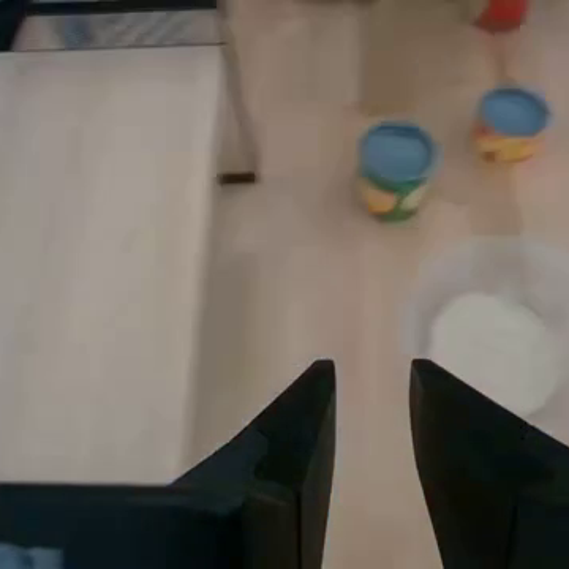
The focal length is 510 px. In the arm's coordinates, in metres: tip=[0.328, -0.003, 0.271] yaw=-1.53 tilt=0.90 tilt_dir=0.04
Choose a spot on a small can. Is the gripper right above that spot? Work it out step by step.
Small can: pixel (397, 144)
Going straight down, the gripper lands at: (349, 489)
Offset right in the image: about 0.049 m
Offset up in the image: about 0.279 m
Image right, in the arm's axes = (cos(yaw), sin(yaw)) = (cos(-1.53), sin(-1.53)) = (0.041, -0.999)
Image up, in the arm's axes = (-sin(yaw), cos(yaw)) = (0.999, 0.041)
Move = offset right * image right + offset up * image up = 0.049 * (0.041, -0.999) + 0.279 * (0.999, 0.041) = (0.281, -0.038) m
Target = tip + move = (0.328, -0.003) + (0.281, -0.038) = (0.609, -0.041) m
Length of the move = sqrt(0.281^2 + (-0.038)^2) = 0.284 m
Lined up (within 0.02 m)? 0.284 >= 0.02, so no
